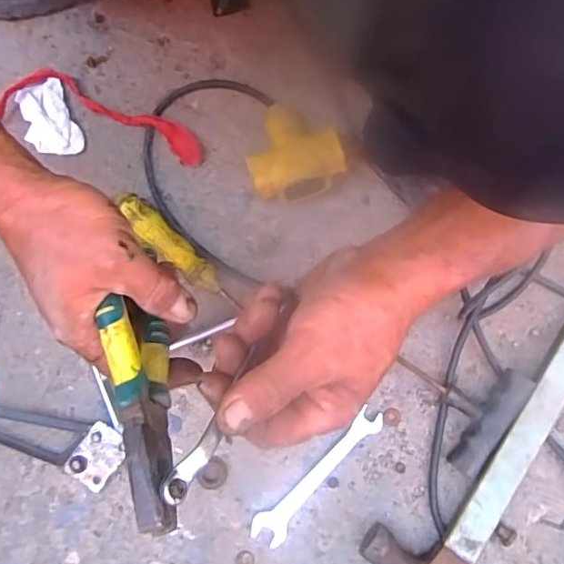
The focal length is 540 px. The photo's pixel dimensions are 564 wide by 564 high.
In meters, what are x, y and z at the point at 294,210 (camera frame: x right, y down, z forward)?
(0.011, -0.068, 0.511)

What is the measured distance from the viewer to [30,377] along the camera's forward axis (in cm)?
46.8

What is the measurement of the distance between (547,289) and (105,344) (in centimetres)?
40.4

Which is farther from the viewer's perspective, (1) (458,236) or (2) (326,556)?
(2) (326,556)

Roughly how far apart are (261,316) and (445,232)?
11.1 centimetres

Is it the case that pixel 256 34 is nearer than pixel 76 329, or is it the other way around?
pixel 76 329

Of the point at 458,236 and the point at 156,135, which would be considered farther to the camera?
the point at 156,135

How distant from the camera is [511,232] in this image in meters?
0.29

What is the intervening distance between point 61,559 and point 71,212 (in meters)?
0.31

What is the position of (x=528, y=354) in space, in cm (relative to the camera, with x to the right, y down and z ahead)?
(22.2, 6.5, 49.7)

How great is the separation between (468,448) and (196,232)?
0.30 meters

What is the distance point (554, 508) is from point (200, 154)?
0.44 m

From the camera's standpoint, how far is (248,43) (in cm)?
54.0

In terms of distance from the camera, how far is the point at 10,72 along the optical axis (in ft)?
1.70

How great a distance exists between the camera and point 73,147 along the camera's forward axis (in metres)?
0.51

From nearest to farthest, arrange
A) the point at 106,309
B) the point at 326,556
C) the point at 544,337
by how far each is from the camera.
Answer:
the point at 106,309
the point at 326,556
the point at 544,337

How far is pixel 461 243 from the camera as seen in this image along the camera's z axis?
292 millimetres

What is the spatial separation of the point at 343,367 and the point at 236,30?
1.355 feet

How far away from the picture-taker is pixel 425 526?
1.501 feet

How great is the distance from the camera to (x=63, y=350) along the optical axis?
1.539 feet

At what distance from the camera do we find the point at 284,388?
0.894 feet

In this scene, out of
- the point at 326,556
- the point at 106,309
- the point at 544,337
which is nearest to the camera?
the point at 106,309

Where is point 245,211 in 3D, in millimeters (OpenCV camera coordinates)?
(-35, -67, 506)
